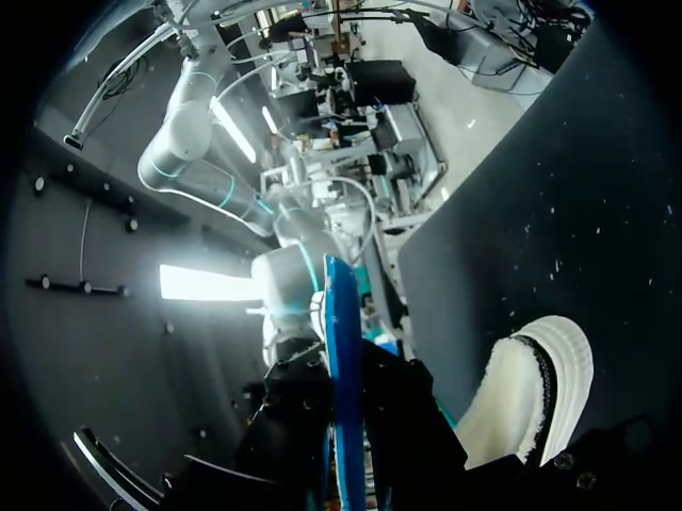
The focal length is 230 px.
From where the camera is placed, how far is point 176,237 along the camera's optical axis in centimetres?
228.0

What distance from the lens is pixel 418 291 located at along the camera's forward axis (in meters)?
0.491

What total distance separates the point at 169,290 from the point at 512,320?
2117 millimetres

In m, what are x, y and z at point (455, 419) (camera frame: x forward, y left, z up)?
(0.312, -0.203, -0.298)

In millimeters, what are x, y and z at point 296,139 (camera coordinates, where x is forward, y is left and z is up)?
(2146, 553, 1323)

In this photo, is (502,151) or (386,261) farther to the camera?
(386,261)

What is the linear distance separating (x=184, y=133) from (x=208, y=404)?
3387mm

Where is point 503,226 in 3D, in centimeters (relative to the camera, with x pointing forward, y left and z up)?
(15.8, -13.3, 3.1)

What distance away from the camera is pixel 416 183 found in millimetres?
2038

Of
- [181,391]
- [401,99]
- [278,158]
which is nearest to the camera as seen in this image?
[401,99]

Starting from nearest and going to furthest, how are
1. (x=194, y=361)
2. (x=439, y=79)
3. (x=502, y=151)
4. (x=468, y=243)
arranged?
(x=502, y=151) < (x=468, y=243) < (x=439, y=79) < (x=194, y=361)

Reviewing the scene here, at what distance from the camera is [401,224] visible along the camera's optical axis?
1297mm

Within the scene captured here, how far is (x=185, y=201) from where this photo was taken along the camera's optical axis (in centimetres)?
215.8

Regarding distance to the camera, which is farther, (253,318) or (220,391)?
(253,318)

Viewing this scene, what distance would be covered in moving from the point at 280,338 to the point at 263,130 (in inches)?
241.63

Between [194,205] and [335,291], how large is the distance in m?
3.076

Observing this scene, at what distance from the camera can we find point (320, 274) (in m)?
0.374

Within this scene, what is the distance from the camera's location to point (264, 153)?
486.9 centimetres

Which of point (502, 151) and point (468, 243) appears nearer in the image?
point (502, 151)

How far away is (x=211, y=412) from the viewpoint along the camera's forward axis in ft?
7.296

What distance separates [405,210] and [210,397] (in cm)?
379.2

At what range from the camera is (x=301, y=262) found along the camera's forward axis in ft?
1.179

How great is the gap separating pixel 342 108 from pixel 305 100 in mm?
356
